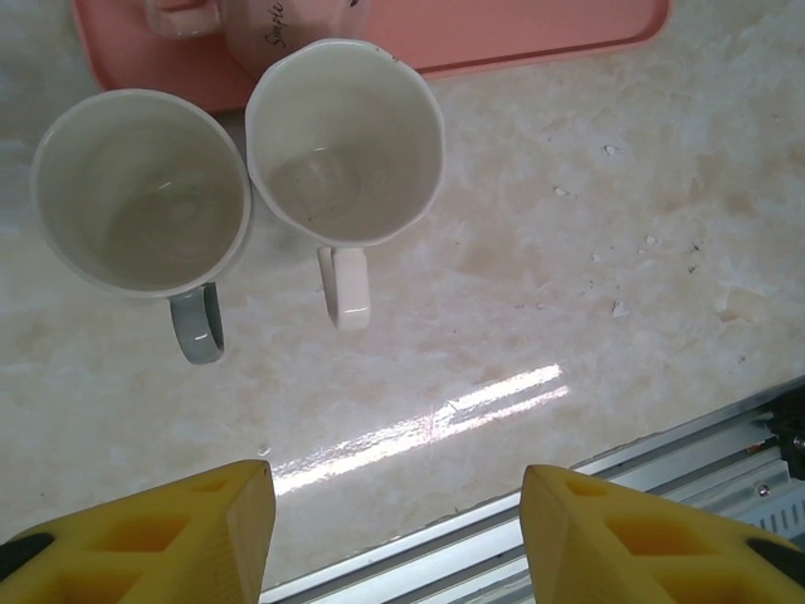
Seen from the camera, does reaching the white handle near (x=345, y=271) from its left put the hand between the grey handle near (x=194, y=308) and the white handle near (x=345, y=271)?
Yes.

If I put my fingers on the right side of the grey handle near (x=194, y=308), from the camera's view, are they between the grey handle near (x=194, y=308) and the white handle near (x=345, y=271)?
Yes.

